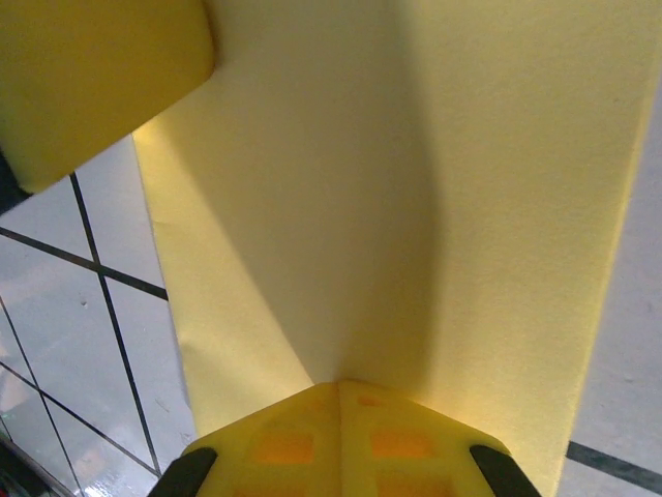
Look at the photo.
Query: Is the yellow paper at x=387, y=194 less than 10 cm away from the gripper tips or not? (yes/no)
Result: yes
